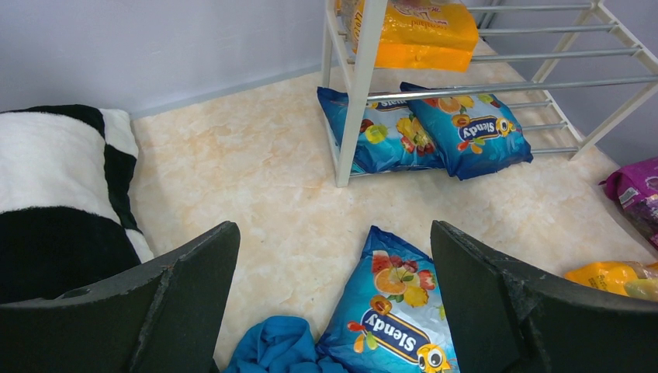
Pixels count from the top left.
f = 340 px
Q1. Horizontally in the photo, is the path from the teal-blue cloth at (275, 350) to the blue bag at (387, 333) to the right or to the left?
A1. right

Q2. If the gripper travels 2 centimeters the way it's pointing, do its fingertips stop short of the point level with the blue bag at (387, 333)? Answer yes or no.
A2. yes

Q3. gripper goes 4 centimeters forward, fingertips past the teal-blue cloth at (275, 350)? Answer yes or no.
A3. yes

